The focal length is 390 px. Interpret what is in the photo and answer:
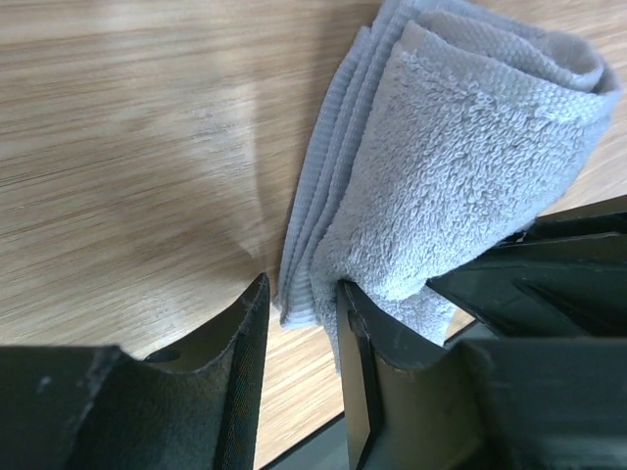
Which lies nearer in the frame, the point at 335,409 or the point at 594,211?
the point at 594,211

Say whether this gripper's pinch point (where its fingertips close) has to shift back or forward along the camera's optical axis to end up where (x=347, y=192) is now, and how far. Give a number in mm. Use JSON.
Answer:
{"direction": "back", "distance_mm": 18}

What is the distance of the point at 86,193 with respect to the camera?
0.331 ft

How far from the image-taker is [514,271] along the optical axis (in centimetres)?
12.9

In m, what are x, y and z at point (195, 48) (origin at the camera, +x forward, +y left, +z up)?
(0.100, 0.031, 0.049)

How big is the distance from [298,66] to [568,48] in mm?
75

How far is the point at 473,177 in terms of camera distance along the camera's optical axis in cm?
10.5

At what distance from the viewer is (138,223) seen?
114mm

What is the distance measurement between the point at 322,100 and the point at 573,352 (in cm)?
11.3

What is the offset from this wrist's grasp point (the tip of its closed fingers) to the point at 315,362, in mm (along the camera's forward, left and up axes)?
(59, -4, -50)

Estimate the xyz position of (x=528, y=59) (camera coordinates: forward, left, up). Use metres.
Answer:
(0.096, -0.054, 0.045)

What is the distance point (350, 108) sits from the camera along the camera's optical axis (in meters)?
0.128

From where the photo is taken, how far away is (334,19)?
118mm

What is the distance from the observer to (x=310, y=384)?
216mm

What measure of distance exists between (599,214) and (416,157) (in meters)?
0.067

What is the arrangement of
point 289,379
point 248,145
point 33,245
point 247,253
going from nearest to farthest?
point 33,245 < point 248,145 < point 247,253 < point 289,379

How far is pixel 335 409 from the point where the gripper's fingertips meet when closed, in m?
0.140

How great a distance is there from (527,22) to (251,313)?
0.586ft

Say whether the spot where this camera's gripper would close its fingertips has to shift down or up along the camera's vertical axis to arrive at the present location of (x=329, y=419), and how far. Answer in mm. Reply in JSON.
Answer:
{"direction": "down", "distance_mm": 102}

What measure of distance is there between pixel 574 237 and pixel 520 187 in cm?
3.2

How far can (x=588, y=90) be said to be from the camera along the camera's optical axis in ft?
0.307

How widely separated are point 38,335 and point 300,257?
8.6 centimetres

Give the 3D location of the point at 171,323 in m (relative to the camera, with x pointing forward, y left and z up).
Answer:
(0.139, 0.051, -0.031)

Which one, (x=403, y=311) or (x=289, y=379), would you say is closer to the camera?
(x=403, y=311)

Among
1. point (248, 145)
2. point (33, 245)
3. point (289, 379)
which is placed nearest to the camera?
point (33, 245)

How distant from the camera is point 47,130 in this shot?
0.294 feet

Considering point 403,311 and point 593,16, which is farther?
point 593,16
